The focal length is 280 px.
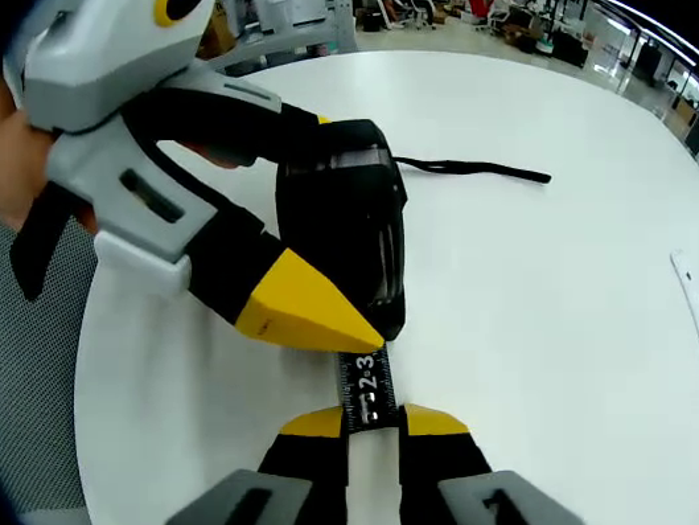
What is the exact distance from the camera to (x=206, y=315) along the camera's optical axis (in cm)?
15.7

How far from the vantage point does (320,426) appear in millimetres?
86

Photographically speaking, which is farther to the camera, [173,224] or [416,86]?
[416,86]

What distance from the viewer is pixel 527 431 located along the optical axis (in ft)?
0.330

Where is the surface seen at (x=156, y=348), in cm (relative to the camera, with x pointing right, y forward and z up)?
(-13.1, 14.8, -5.4)

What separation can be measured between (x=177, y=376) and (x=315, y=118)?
0.172 metres

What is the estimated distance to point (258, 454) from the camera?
11.3cm

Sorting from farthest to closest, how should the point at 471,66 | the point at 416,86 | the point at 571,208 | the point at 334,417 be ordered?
the point at 471,66, the point at 416,86, the point at 571,208, the point at 334,417

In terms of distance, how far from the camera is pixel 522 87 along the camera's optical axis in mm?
291

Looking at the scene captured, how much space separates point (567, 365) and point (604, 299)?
0.062 m

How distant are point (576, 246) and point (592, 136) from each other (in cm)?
22.4

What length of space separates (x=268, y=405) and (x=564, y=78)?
691 mm

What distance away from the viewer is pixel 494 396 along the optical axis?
0.375 feet

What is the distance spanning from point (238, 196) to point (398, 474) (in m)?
0.215

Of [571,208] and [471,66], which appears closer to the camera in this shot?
[571,208]

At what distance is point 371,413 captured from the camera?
0.345 feet

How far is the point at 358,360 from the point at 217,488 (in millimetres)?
81

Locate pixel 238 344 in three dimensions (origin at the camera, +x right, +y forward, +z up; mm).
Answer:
(-64, 145, -45)

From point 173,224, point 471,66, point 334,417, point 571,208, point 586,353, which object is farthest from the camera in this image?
point 471,66

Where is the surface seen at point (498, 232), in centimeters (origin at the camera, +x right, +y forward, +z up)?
(9.7, 16.4, 2.1)

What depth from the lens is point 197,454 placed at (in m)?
0.112

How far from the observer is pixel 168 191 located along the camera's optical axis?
70 millimetres

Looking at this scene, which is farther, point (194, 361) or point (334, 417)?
point (194, 361)
